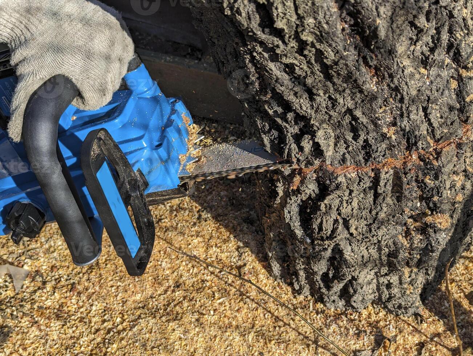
How far apart, point to point, are the chainsaw chain near [235, 172] and the chainsaw hand guard near [118, 199] in centimetres? Answer: 14.5 centimeters.
How far apart, point to point, are the black rubber grip near [56, 167] and the chainsaw guide bar near [232, 161] in centimetres? Answer: 19.4 centimeters.
Looking at the chainsaw hand guard near [118, 199], how wide is it in centimetres? Answer: 5.4 centimeters.
